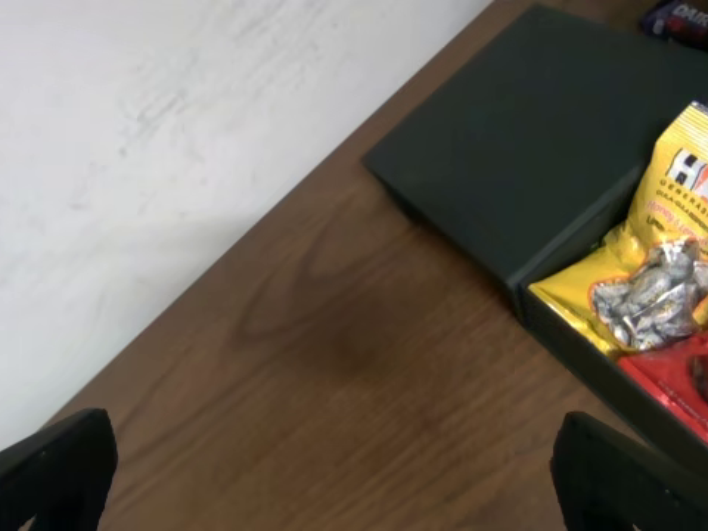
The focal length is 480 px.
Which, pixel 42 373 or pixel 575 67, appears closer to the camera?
pixel 575 67

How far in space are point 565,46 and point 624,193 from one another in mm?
139

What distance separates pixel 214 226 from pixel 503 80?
32.6 centimetres

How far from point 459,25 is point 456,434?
0.454 meters

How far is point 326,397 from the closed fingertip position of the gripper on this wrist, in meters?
0.325

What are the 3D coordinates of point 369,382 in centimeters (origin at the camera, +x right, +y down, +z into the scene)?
(1.2, 9.8, 40.1)

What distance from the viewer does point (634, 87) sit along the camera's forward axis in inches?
13.07

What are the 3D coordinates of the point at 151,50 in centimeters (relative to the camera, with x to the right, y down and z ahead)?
(-17.1, -18.1, 39.4)

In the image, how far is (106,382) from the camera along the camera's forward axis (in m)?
0.512

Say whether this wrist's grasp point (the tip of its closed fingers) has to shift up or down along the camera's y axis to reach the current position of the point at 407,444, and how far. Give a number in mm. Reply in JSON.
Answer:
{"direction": "down", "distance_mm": 103}

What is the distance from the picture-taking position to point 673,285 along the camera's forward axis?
289mm

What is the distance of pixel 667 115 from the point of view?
314mm

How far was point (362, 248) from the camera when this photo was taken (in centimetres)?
46.0

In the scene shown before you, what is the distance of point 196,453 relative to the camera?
0.433 meters

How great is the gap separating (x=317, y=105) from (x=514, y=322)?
305 millimetres

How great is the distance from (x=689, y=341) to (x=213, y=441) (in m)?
0.374

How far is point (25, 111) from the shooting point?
36.4 cm

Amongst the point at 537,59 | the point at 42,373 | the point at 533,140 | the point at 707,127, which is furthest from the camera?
the point at 42,373

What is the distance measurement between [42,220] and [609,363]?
46.2 centimetres

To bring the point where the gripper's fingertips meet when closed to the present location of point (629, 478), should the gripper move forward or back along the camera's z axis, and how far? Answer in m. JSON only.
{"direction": "back", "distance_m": 0.021}

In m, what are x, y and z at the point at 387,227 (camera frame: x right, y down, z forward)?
(0.031, -0.036, 0.460)

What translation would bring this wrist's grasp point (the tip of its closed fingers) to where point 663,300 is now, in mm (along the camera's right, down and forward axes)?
(188, -13, 196)

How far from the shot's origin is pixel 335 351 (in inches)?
16.72

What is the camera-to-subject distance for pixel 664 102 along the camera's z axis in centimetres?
31.8

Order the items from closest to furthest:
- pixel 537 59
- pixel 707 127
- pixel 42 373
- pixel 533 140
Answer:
pixel 707 127 → pixel 533 140 → pixel 537 59 → pixel 42 373

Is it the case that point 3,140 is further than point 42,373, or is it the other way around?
point 42,373
